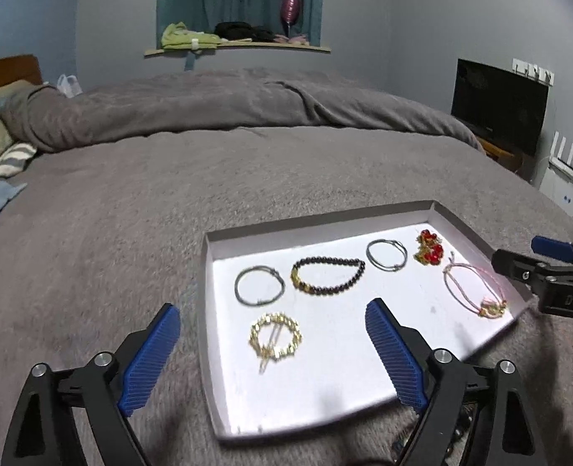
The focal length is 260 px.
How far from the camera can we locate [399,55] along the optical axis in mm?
1877

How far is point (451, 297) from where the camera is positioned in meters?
0.216

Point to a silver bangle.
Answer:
(259,286)

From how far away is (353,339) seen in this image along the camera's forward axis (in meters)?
0.189

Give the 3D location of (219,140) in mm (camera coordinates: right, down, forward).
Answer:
(-160, -224, 578)

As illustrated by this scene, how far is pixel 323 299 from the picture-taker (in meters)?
0.223

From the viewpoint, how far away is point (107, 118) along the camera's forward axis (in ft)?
1.930

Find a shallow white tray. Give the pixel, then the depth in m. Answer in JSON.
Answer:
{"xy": [337, 361], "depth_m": 0.173}

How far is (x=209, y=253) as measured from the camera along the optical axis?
24.8 centimetres

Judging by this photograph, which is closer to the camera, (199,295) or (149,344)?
(149,344)

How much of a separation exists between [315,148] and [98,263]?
1.565ft

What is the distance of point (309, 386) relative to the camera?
15.6 cm

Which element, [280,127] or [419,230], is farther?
[280,127]

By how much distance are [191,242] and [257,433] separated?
22.0 centimetres

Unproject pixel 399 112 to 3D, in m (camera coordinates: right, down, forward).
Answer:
(0.385, -0.406, 0.746)

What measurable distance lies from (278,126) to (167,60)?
5.627 ft

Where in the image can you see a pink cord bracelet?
[475,290]

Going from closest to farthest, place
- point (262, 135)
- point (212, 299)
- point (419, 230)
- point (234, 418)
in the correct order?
point (234, 418) < point (212, 299) < point (419, 230) < point (262, 135)

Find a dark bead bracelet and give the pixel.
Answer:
(328, 275)

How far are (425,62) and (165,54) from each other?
2.144 meters

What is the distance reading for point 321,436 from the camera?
0.403 feet

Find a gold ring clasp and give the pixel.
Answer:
(275,336)
